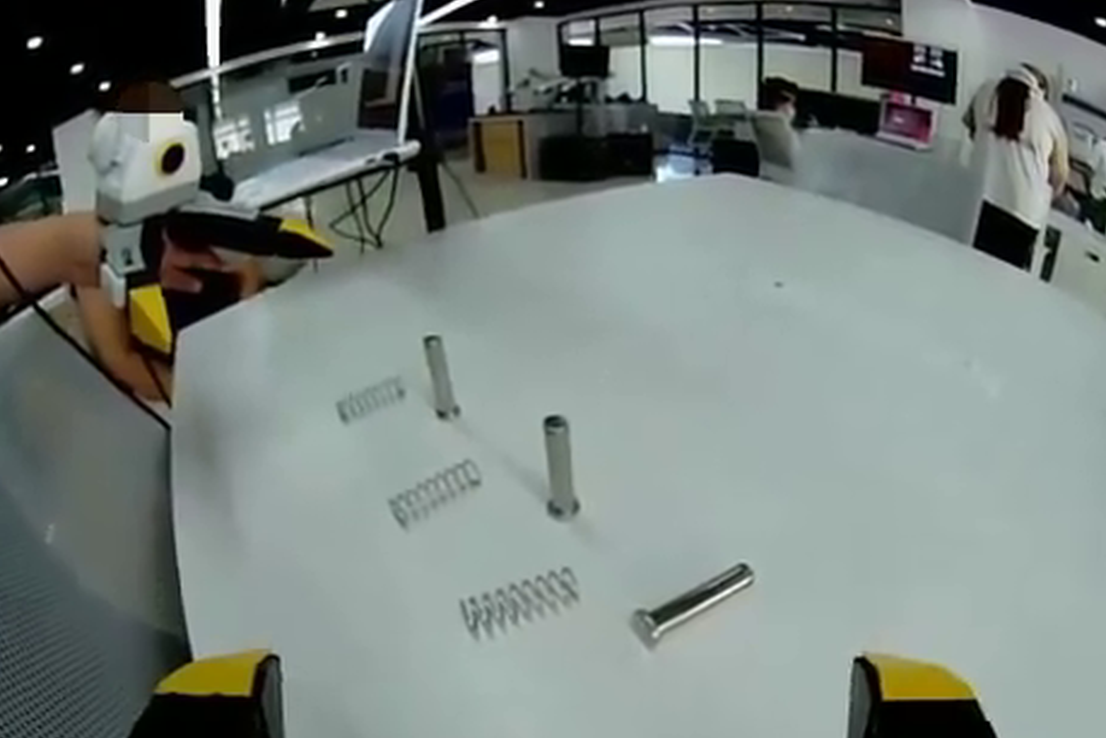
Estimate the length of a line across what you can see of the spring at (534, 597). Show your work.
True span ≈ 5.4 cm
Opposite edges: (464, 622), (576, 584)
Span in pixels = sqrt((576 - 464)^2 + (622 - 584)^2) = 118 px
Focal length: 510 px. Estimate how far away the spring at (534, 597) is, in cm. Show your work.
Distance = focal length * true span / span in pixels = 510 * 5.4 / 118 = 23.3 cm
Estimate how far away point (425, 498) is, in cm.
28.4
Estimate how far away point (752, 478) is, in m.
0.275
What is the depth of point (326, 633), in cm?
21.4
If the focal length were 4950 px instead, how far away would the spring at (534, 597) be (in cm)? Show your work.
Distance = focal length * true span / span in pixels = 4950 * 5.4 / 118 = 226.5 cm
